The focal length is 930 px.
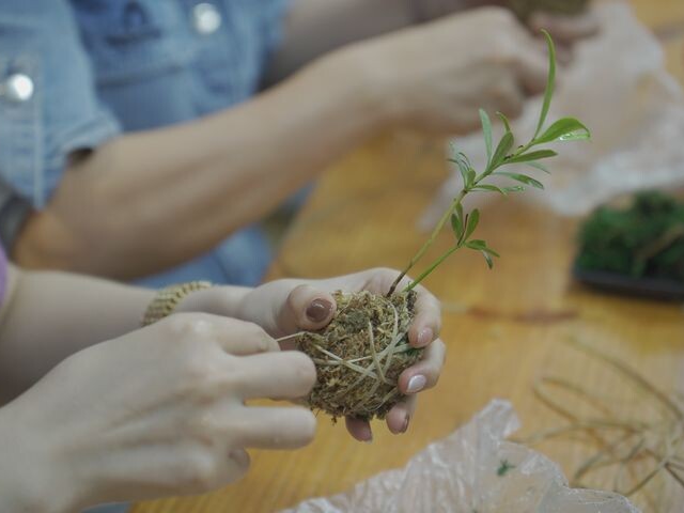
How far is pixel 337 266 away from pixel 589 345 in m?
0.26

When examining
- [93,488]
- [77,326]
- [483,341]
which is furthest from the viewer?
[483,341]

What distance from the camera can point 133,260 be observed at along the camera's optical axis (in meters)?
0.87

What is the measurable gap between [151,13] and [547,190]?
1.54 ft

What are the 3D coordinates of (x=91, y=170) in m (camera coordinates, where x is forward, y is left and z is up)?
(0.83, 0.22, 0.08)

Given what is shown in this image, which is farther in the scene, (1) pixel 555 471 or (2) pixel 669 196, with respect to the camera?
(2) pixel 669 196

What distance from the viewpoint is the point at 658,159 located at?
3.44 ft

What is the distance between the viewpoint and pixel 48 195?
821mm

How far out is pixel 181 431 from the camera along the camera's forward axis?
0.46m

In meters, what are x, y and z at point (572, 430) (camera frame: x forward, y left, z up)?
(0.70, -0.17, -0.13)

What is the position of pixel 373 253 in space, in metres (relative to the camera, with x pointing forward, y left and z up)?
(0.95, -0.03, 0.00)

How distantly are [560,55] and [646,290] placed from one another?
0.32m

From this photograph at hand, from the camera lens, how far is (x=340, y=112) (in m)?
0.91

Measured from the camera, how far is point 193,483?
47cm

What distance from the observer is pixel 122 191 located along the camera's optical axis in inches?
33.1

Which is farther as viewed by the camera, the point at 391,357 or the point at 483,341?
the point at 483,341

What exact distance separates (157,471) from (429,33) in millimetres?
627

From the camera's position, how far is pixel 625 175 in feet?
3.41

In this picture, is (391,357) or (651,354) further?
(651,354)

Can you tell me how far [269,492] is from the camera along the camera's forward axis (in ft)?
2.14

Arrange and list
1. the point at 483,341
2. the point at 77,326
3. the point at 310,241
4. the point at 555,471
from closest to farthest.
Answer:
the point at 555,471 < the point at 77,326 < the point at 483,341 < the point at 310,241

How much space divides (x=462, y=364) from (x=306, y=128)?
0.28 m

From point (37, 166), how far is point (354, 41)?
1.81ft
